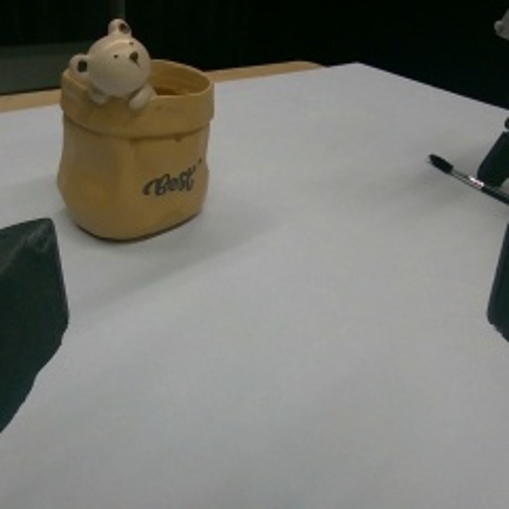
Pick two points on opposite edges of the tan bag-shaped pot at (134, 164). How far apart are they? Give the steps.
Real size ≈ 7.3 cm
Edges: (63, 146), (205, 152)
Apparent size = √((205 - 63)² + (152 - 146)²) = 142 px
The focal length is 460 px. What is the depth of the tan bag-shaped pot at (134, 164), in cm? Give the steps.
Distance = focal length × real size / apparent size = 460 × 7.3 / 142 = 23.6 cm
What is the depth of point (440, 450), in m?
0.17
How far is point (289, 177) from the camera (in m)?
0.34
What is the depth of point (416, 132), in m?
0.46
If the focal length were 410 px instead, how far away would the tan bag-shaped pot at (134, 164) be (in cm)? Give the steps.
Distance = focal length × real size / apparent size = 410 × 7.3 / 142 = 21.1 cm
